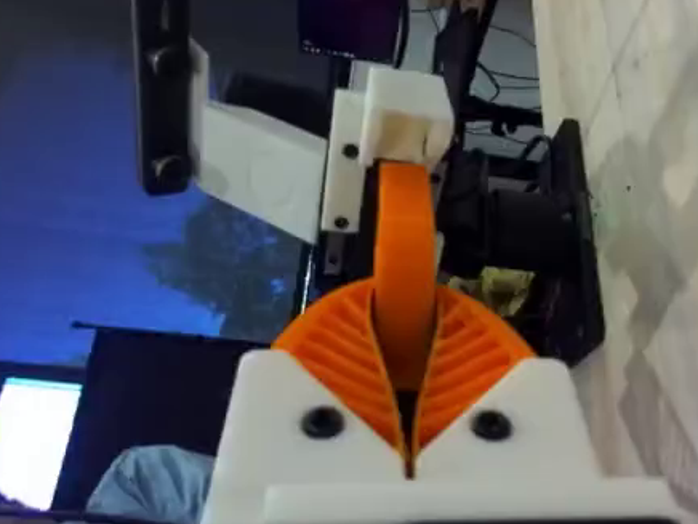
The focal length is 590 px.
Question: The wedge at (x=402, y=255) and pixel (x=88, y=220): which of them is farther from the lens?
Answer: pixel (x=88, y=220)

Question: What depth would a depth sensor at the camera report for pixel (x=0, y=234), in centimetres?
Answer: approximately 232 cm

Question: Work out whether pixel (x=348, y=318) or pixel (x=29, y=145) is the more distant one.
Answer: pixel (x=29, y=145)

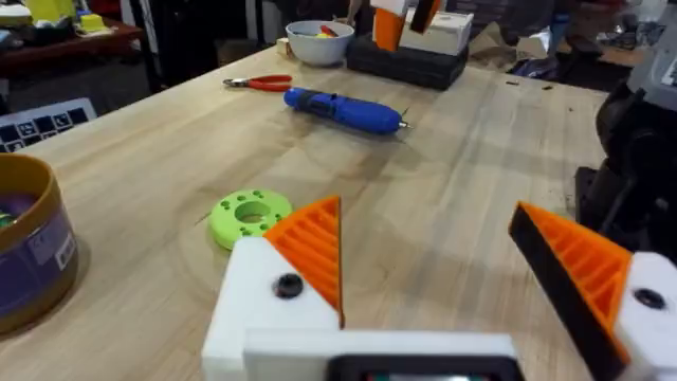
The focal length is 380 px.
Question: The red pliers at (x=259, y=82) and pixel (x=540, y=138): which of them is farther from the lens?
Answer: the red pliers at (x=259, y=82)

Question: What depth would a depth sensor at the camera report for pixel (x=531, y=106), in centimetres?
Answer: approximately 74 cm

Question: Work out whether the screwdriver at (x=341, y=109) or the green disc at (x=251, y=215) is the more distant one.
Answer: the screwdriver

